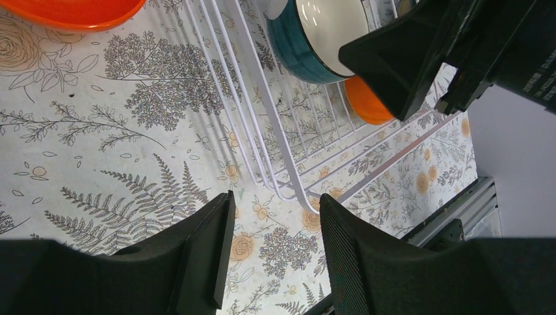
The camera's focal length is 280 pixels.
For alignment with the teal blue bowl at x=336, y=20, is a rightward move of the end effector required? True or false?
True

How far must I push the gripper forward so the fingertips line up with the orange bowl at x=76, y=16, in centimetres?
11.6 centimetres

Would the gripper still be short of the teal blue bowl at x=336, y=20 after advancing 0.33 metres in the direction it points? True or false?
False

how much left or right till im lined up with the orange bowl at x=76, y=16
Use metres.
0.136 metres left

